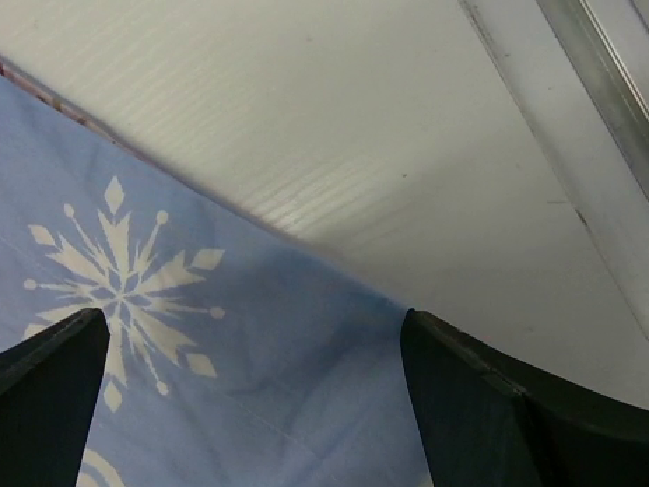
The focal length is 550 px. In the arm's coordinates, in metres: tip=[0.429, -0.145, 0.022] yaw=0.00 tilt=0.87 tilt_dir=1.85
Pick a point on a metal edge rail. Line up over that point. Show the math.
Metal edge rail: at (621, 51)
Where the gripper would land: (265, 314)
Error right in the picture ~ 0.092 m
Error up in the picture ~ 0.069 m
Picture right, in the arm's axes = (cos(yaw), sin(yaw)) = (cos(0.00), sin(0.00)) = (1.000, 0.000)
Picture up, in the arm's axes = (-sin(yaw), cos(yaw)) = (0.000, 1.000)
Move = error right * picture right + error up * picture up = 0.092 * (1.000, 0.000) + 0.069 * (0.000, 1.000) = (0.092, 0.069) m
Target = tip + move = (0.429, -0.145) + (0.092, 0.069) = (0.521, -0.076) m
Distance to move = sqrt(0.092**2 + 0.069**2) = 0.115 m
Lined up already (within 0.02 m)? 0.115 >= 0.02, so no
